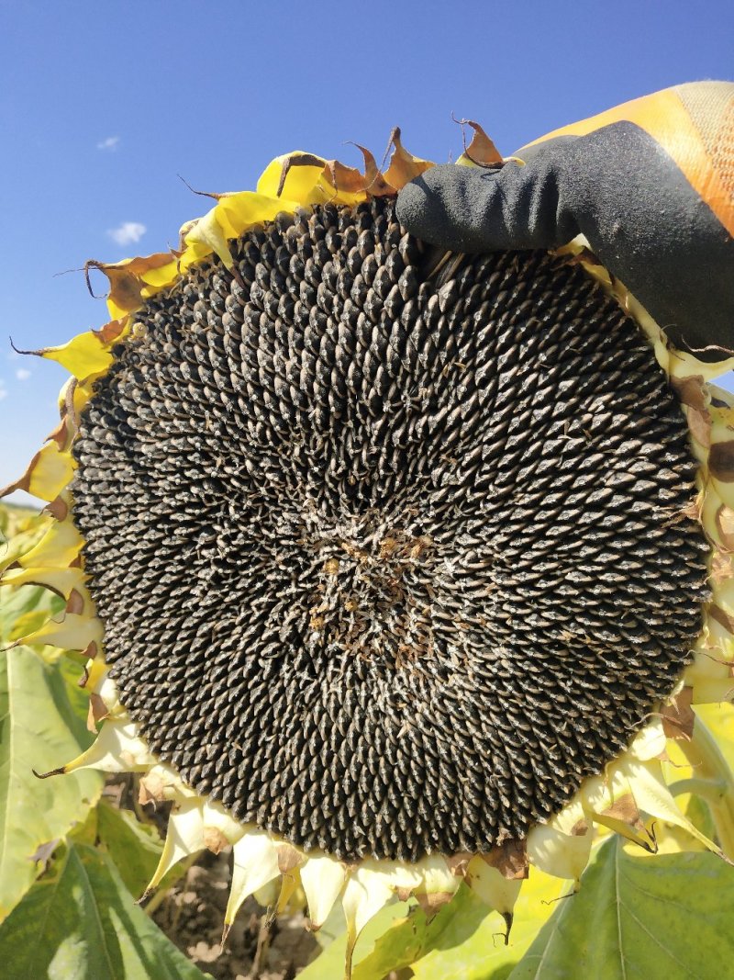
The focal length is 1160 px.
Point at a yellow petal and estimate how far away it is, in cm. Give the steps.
Position in the image: (362, 904)
Opposite edges: (347, 975), (372, 872)
Apparent size = √((372 − 347)² + (975 − 872)²) = 106 px
Real size ≈ 3.9 cm
Distance from the camera = focal length × real size / apparent size = 1160 × 3.9 / 106 = 42.7 cm
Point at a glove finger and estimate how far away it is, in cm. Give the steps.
Position in the image: (487, 208)
Opposite edges: (397, 206), (563, 208)
Apparent size = √((563 − 397)² + (208 − 206)²) = 166 px
Real size ≈ 5.1 cm
Distance from the camera = focal length × real size / apparent size = 1160 × 5.1 / 166 = 35.6 cm
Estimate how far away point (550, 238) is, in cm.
35.4
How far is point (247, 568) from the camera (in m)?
0.402
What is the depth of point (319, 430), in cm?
38.2
